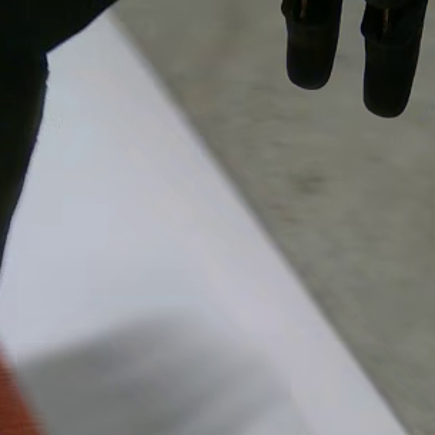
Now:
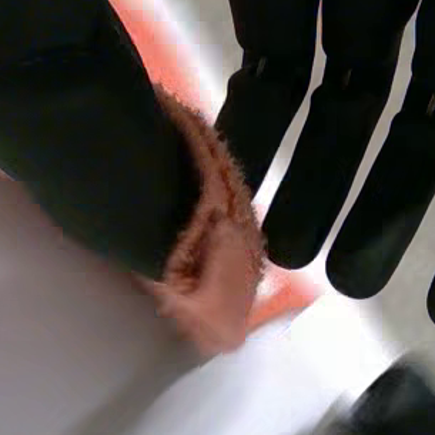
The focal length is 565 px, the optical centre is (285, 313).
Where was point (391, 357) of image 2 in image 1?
[406, 434]
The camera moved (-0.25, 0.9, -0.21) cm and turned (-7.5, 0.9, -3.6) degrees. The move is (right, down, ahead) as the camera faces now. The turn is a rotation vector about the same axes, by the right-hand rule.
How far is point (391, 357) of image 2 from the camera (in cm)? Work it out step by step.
Match in image 1: (406, 434)
Lens distortion: small
Corrected for the turn = (406, 434) rotated by (7.5, -0.9, 3.6) degrees = (389, 365)
Shift in y = 365 - 357 = 8 px, too small to triangulate
Depth ≈ 56.3 cm
